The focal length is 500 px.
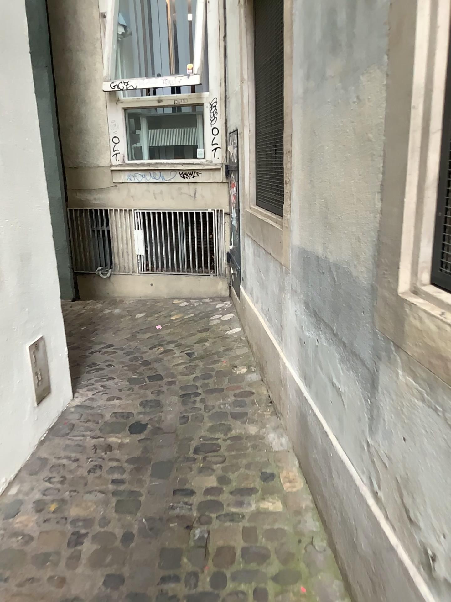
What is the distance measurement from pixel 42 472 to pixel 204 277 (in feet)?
8.86

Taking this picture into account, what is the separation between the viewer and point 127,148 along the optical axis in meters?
4.47

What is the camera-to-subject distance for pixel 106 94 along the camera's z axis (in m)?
4.28

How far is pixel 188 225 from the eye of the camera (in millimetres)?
4477

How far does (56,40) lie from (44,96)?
49 cm

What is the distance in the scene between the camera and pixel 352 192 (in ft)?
4.57

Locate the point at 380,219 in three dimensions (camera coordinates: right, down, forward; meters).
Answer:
(0.38, -0.18, 1.21)

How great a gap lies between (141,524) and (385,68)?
172cm

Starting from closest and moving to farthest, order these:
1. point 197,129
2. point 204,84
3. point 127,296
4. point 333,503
point 333,503 → point 204,84 → point 197,129 → point 127,296

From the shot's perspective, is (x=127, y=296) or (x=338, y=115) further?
(x=127, y=296)

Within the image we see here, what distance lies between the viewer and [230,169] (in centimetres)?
387

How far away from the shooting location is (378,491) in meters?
1.30

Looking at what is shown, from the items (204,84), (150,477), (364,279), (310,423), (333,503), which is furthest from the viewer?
(204,84)

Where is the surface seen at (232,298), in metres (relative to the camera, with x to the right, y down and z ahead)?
(0.07, 0.04, 4.37)

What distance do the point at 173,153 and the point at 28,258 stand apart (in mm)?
2592

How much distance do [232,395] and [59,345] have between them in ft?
3.20

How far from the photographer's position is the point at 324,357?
1.75 m

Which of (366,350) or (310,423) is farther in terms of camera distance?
(310,423)

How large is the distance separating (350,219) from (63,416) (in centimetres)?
189

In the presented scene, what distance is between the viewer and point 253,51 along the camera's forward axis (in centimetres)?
294

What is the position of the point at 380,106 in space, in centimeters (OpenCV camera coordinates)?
(37, -45, 119)

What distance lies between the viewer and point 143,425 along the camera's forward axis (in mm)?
2525

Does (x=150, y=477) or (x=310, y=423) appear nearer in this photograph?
(x=310, y=423)
